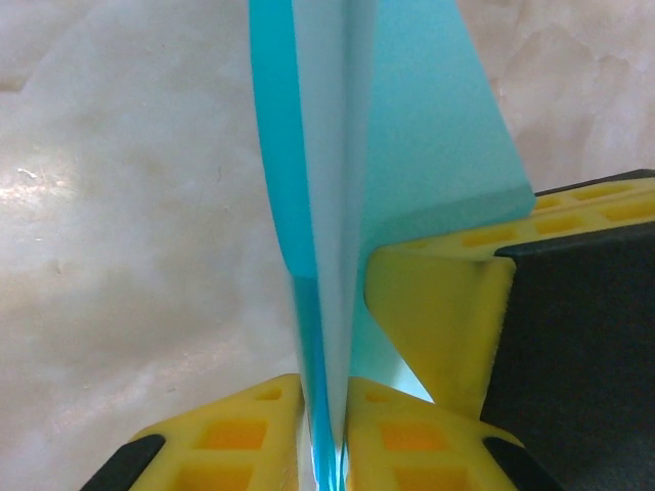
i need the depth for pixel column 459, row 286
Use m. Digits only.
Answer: 0.070
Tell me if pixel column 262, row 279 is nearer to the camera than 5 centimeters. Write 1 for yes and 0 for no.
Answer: 0
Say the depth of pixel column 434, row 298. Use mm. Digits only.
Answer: 76
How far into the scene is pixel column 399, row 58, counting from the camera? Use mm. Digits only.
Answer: 95
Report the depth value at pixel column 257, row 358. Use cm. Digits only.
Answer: 12.2
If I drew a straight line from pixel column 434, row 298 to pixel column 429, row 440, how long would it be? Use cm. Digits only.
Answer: 2.5
